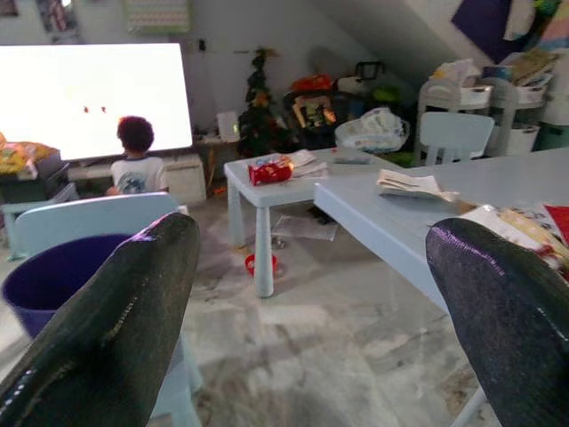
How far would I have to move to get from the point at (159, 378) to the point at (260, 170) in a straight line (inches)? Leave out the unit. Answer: 52.5
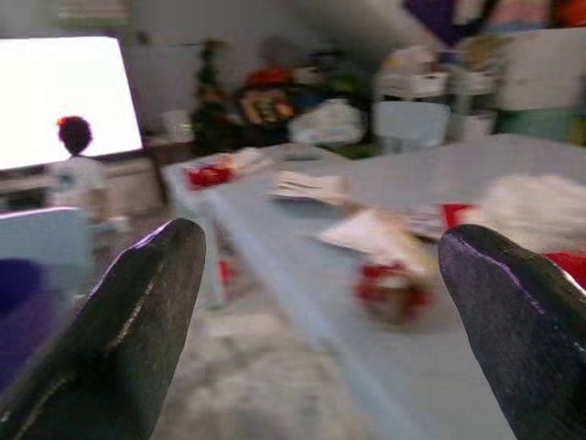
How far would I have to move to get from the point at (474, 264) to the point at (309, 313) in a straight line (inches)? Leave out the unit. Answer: 10.0
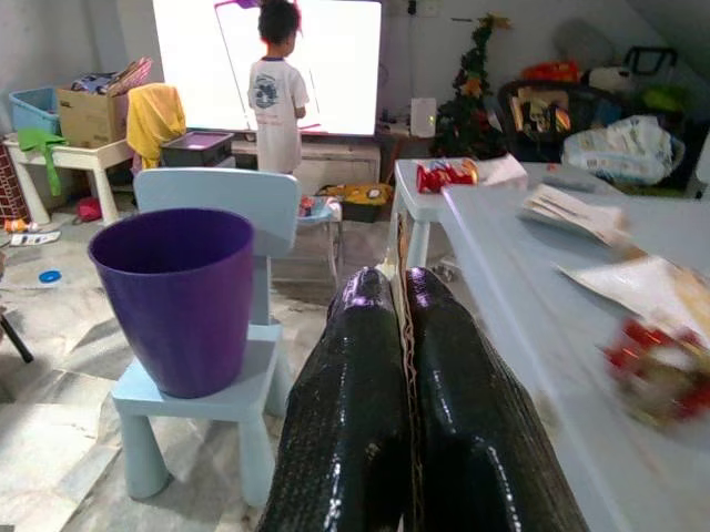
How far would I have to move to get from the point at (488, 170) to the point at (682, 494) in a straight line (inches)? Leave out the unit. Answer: 56.0
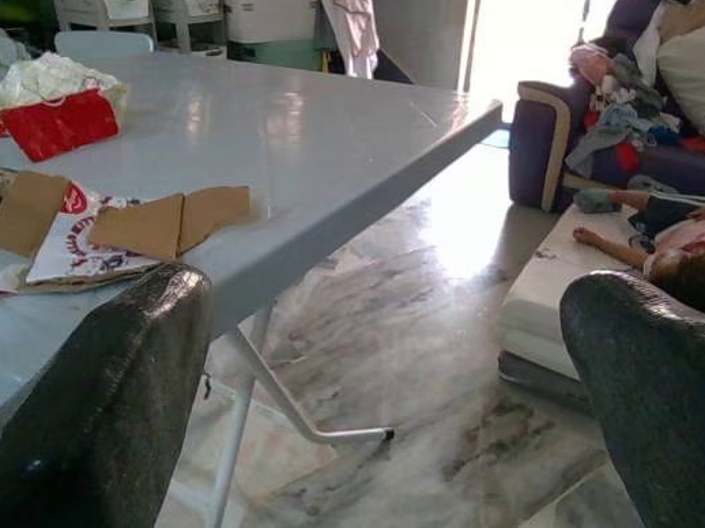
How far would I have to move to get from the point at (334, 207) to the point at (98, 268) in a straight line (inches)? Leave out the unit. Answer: 6.8
